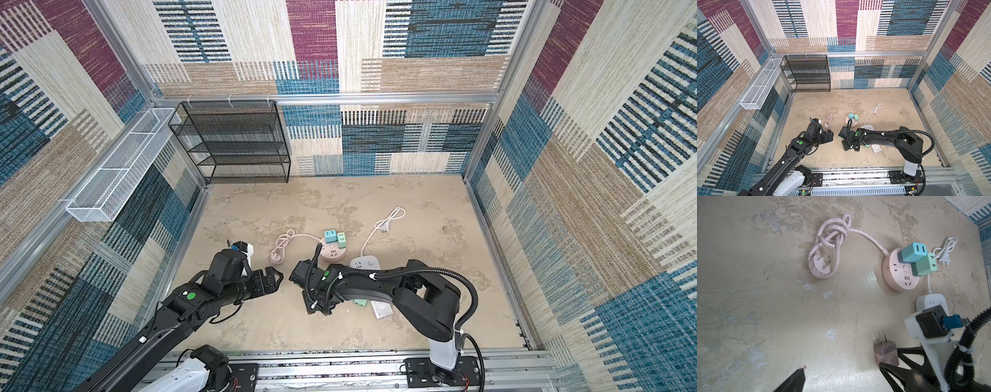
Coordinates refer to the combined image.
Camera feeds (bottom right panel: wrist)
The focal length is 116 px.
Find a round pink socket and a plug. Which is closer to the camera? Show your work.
Round pink socket: pixel (899, 274), depth ≈ 27.2 cm
Plug: pixel (885, 353), depth ≈ 22.6 cm
Compare the depths: 22.6 < 27.2
Answer: plug
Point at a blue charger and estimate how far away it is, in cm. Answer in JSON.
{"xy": [912, 252], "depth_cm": 24.3}
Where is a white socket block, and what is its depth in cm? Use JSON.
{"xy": [928, 301], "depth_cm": 30.0}
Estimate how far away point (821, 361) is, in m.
0.202
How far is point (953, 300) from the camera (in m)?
0.408
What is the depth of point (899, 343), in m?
0.278
